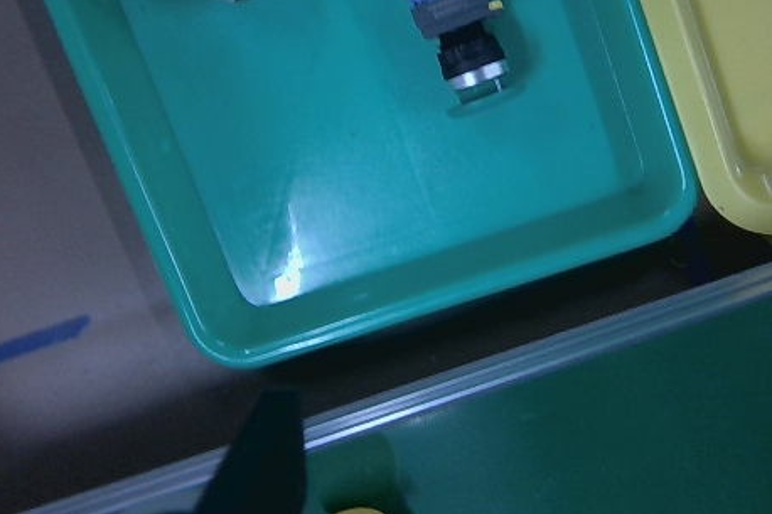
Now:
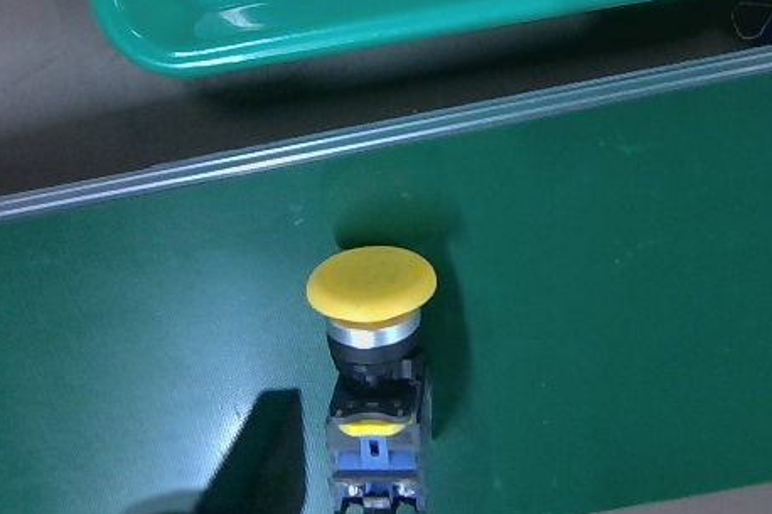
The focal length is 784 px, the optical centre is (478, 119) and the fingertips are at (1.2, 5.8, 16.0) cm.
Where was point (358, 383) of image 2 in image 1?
out of view
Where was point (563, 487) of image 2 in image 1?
out of view
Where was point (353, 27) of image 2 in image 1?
[375, 313]
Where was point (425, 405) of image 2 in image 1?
out of view
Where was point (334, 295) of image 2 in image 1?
out of view
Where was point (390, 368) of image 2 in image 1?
out of view
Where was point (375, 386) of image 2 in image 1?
out of view
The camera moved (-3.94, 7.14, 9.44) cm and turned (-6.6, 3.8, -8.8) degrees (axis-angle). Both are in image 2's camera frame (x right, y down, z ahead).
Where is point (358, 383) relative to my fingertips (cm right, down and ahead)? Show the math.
Same point in image 1: out of view, so can't triangulate
Depth by eye ≈ 23.8 cm
Right of the camera = (x - centre x) · depth / focal length = (358 - 478) · 23.8 / 784 = -3.6 cm
Down from the camera = (y - centre y) · depth / focal length = (383 - 119) · 23.8 / 784 = 8.0 cm
Offset = (right, down, depth) - fingertips = (-3.6, 8.0, 23.8) - (1.2, 5.8, 16.0) = (-4.8, 2.2, 7.8) cm
Between the fingers? no
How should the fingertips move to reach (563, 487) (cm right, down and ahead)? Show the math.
Same point in image 1: out of view, so can't triangulate
Depth by eye ≈ 27.6 cm
Right of the camera = (x - centre x) · depth / focal length = (563 - 478) · 27.6 / 784 = 3.0 cm
Down from the camera = (y - centre y) · depth / focal length = (487 - 119) · 27.6 / 784 = 13.0 cm
Offset = (right, down, depth) - fingertips = (3.0, 13.0, 27.6) - (1.2, 5.8, 16.0) = (1.8, 7.2, 11.6) cm
Between the fingers? no
